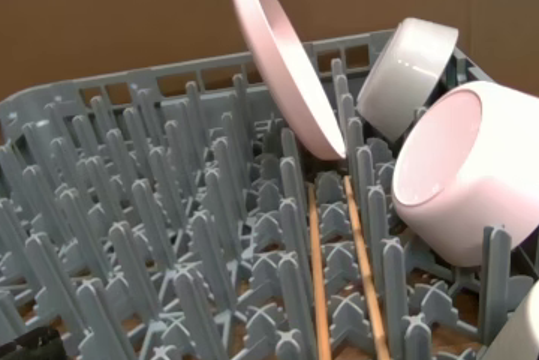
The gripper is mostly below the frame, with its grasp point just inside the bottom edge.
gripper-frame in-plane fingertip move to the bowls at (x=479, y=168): right 0.095m / down 0.035m
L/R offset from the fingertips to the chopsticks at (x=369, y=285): right 0.043m
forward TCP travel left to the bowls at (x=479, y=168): 0.166m
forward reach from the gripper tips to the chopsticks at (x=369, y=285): 0.181m
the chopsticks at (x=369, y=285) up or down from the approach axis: down
